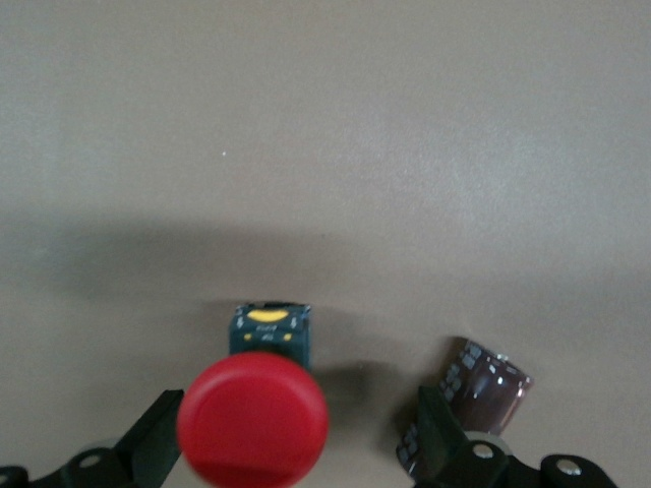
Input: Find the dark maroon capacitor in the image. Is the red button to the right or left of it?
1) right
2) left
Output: 2
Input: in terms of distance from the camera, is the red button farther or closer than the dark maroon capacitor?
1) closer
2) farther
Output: 1
